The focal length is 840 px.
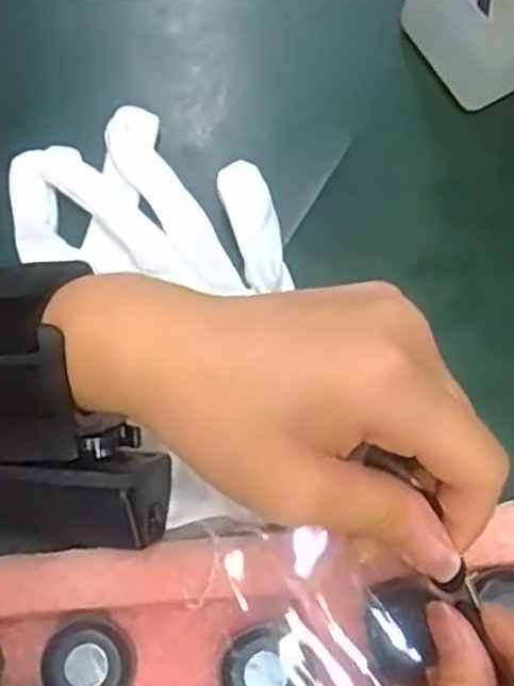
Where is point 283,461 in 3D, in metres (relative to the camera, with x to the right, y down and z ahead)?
(0.007, 0.030, 0.207)

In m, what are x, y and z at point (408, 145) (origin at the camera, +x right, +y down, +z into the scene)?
(0.061, -0.079, 0.344)

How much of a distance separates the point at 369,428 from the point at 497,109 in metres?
0.200

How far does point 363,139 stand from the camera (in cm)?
34.4

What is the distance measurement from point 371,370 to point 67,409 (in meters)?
0.091

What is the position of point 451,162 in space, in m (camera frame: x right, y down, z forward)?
(0.078, -0.072, 0.342)

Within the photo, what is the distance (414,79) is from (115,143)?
0.127m

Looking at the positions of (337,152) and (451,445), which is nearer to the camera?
(451,445)

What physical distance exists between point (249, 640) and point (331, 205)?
0.169 m

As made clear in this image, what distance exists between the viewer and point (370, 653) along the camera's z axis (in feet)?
0.877

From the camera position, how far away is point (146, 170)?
32.7 cm

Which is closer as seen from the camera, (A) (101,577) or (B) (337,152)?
(A) (101,577)

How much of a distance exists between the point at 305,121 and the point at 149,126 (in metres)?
0.063

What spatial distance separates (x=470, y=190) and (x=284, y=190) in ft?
0.243

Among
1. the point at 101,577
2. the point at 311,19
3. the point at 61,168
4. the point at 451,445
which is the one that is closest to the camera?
the point at 451,445

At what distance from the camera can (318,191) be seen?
337 millimetres

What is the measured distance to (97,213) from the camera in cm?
32.1

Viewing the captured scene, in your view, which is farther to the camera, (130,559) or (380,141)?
(380,141)

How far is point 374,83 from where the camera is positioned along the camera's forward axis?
1.149 feet

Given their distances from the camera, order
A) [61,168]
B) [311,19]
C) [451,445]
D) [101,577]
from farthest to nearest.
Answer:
[311,19], [61,168], [101,577], [451,445]

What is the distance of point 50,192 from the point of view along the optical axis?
0.323 meters

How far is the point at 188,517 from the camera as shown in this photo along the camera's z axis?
0.276 metres

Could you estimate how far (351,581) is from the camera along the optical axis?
273 mm
